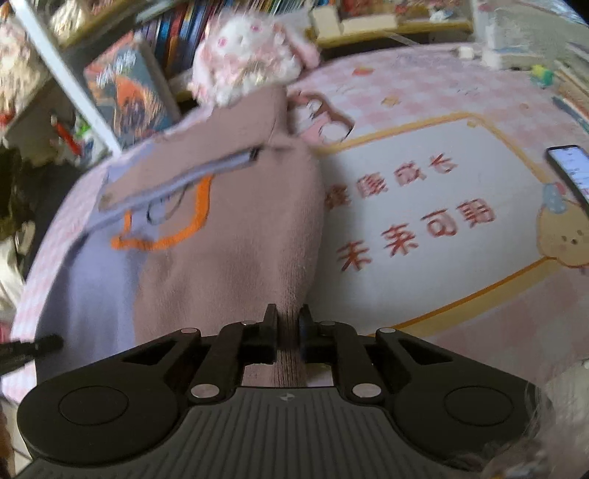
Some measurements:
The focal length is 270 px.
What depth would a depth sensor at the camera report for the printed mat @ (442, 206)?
Roughly 19.0 cm

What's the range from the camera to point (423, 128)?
Roughly 25.1 cm

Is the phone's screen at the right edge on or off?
The phone's screen is on.

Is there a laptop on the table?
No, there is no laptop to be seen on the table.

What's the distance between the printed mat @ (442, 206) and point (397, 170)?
Roughly 5.6 cm

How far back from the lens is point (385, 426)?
Roughly 4.3 cm

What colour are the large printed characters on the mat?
The large printed characters are red.

